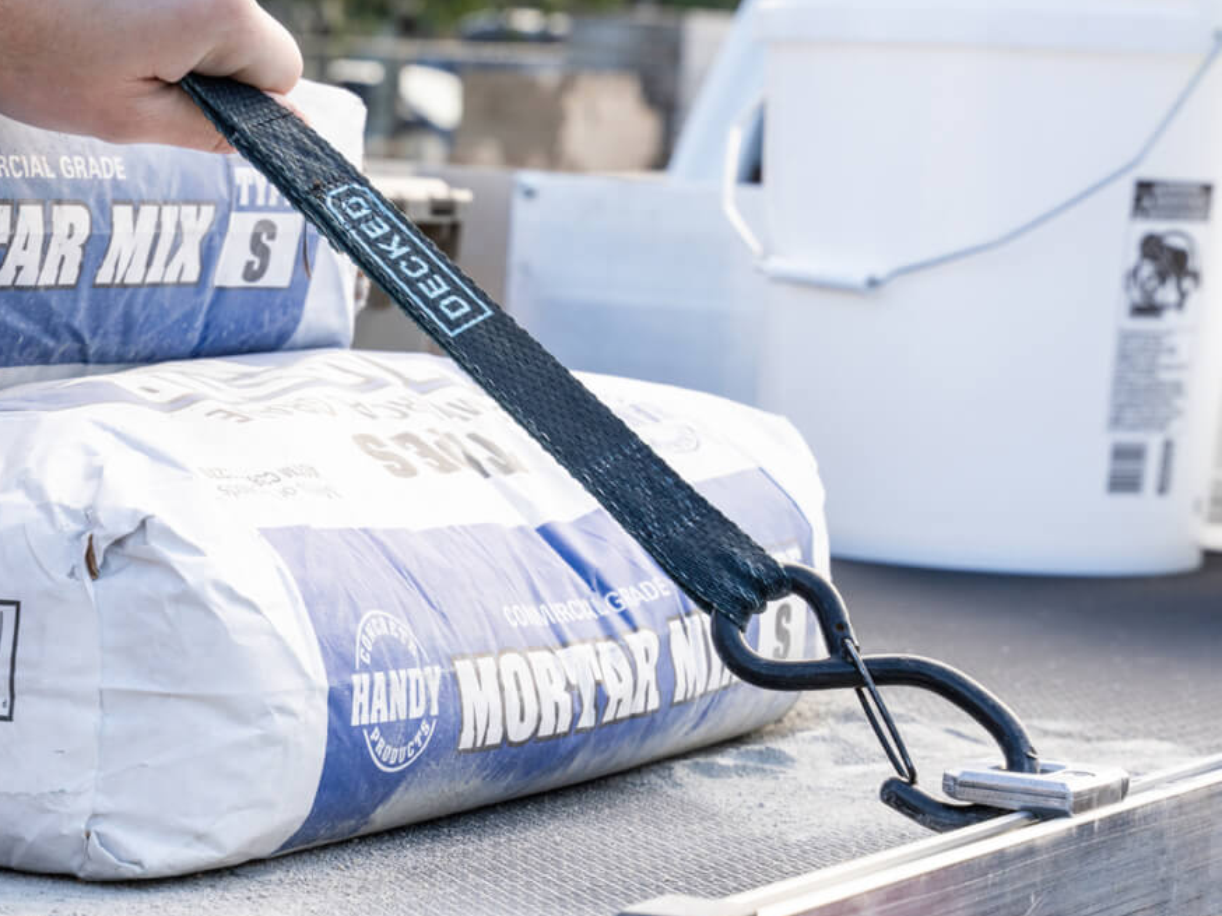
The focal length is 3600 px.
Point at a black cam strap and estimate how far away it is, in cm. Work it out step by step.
Location: (501, 355)
Endpoints: (192, 74), (764, 604)
Size in the image = √((764 - 192)² + (604 - 74)²) = 780 px
Physical size ≈ 27.2 cm
Distance = focal length · physical size / size in the image = 3600 · 27.2 / 780 = 125.5 cm
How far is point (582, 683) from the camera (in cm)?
127.6
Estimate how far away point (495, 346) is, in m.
1.263
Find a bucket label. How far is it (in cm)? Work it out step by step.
Location: (1158, 336)
Endpoints: (1136, 497), (1172, 182)
Size in the image = √((1172 - 1136)² + (497 - 182)²) = 317 px
Physical size ≈ 16.2 cm
Distance = focal length · physical size / size in the image = 3600 · 16.2 / 317 = 184.0 cm
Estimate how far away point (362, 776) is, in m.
1.199
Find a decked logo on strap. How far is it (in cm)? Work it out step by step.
Location: (408, 260)
Endpoints: (333, 188), (480, 323)
Size in the image = √((480 - 333)² + (323 - 188)²) = 200 px
Physical size ≈ 7.1 cm
Distance = focal length · physical size / size in the image = 3600 · 7.1 / 200 = 127.8 cm
